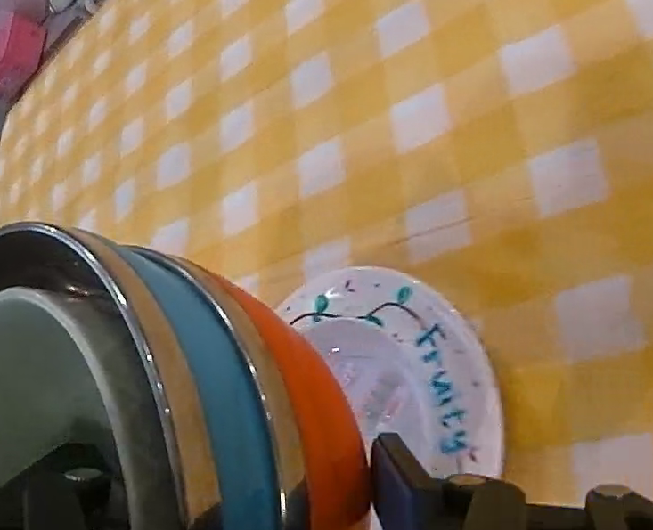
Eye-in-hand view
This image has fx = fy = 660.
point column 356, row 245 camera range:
30.3 cm.
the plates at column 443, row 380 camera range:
23.9 cm.
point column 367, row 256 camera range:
29.8 cm.
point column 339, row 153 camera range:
32.3 cm.
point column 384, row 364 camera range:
25.6 cm.
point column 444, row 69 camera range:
28.9 cm.
